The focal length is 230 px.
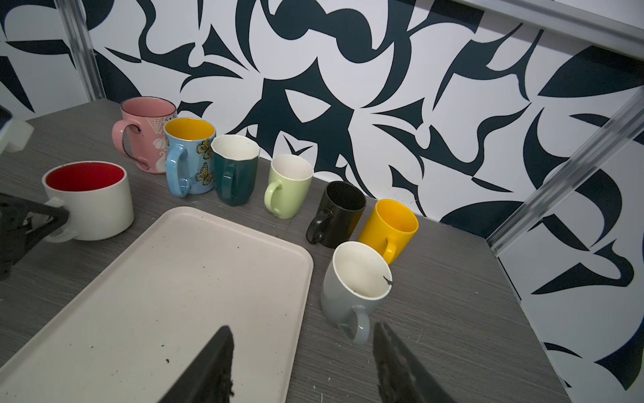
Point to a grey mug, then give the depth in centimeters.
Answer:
(348, 289), 26.7 centimeters

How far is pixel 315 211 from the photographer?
511 millimetres

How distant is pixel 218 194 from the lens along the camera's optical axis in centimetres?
44.5

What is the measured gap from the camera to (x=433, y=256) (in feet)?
1.639

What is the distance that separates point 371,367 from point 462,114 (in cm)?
50.5

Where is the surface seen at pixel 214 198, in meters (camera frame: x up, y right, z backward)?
(0.009, -0.189, -0.459)

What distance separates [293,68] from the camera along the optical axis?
1.713 ft

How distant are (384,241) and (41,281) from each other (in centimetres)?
48.1

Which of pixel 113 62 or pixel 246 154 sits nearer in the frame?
pixel 246 154

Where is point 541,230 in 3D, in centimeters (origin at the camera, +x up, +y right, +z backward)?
(-5.9, 55.4, -53.1)

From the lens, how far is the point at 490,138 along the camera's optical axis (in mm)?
509

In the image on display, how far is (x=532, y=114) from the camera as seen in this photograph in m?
0.466

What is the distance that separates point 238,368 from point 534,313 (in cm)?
62.1

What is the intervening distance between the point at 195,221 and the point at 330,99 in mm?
392

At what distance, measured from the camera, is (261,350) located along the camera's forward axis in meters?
0.286

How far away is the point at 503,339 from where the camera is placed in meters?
0.391

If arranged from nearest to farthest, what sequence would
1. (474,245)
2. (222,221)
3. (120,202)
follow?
(120,202), (222,221), (474,245)

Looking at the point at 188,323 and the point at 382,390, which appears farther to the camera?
the point at 188,323
